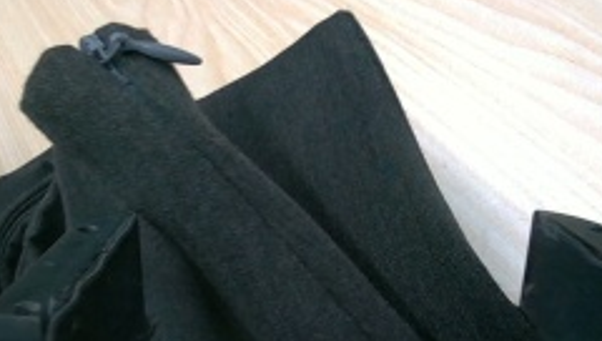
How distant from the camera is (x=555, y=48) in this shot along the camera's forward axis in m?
0.230

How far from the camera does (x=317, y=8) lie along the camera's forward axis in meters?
0.268

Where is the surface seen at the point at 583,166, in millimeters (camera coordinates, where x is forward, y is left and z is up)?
(200, -102, 1)

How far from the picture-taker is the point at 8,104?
0.282m

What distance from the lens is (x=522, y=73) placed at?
0.742ft

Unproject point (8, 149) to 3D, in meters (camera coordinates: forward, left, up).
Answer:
(0.265, 0.144, 0.010)

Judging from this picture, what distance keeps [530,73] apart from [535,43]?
16mm

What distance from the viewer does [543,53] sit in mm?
229

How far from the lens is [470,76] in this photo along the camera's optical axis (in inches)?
9.08

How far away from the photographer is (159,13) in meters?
0.292

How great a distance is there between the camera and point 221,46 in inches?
10.60

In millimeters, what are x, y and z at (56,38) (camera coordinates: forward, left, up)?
(301, 135, 73)

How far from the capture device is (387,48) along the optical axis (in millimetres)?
247
